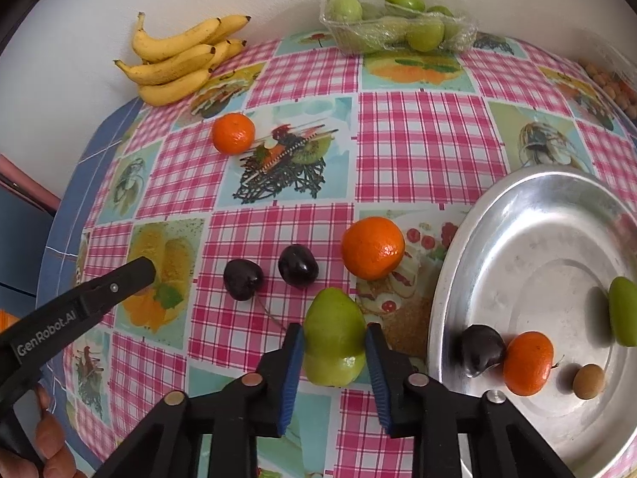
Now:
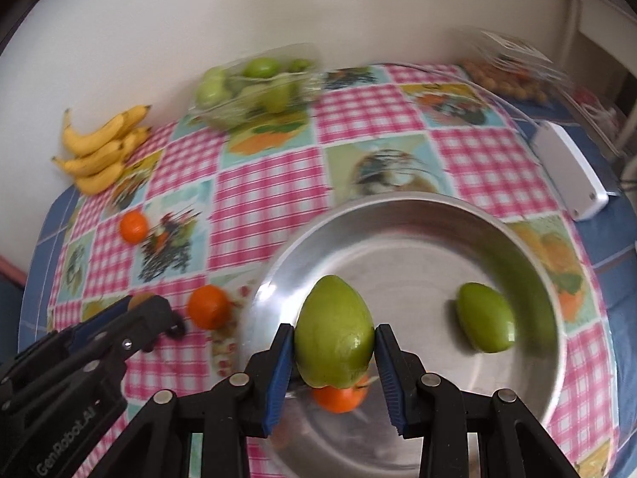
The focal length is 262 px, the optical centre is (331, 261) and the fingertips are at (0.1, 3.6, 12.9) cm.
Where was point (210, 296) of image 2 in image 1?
[389, 233]
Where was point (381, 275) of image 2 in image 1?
[555, 250]
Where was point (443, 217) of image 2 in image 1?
[605, 209]
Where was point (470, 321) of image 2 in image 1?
[618, 313]
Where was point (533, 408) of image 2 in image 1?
out of view
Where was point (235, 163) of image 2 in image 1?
[382, 87]
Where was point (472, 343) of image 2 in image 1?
[613, 334]
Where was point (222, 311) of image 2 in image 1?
[399, 256]
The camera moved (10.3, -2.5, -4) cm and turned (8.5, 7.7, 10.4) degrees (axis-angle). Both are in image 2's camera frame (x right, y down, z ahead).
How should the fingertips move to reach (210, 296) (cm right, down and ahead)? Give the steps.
In image 1: (389, 233)
Lens distortion: too large to triangulate
Estimated depth: about 18.3 cm
Right of the camera: about -9.2 cm
Down from the camera: about 2.6 cm
From the fingertips = (right, down, depth) - fingertips = (-9.2, 2.6, 18.3) - (0.1, 3.6, 12.9) = (-9.3, -1.0, 5.4) cm
If I closed now, would that point be between the fingertips? no
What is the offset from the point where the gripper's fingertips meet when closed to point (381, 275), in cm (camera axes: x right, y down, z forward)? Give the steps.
In image 1: (555, 250)
Lens distortion: too large to triangulate
Estimated depth: about 20.0 cm
Right of the camera = (x - centre x) * depth / focal length = (381 - 331) * 20.0 / 262 = 3.8 cm
Down from the camera = (y - centre y) * depth / focal length = (275 - 261) * 20.0 / 262 = 1.1 cm
From the fingertips = (right, down, depth) - fingertips = (3.8, 1.1, 20.0) - (0.1, 3.6, 12.9) = (3.7, -2.5, 7.1) cm
If I closed now, would that point be between the fingertips? no
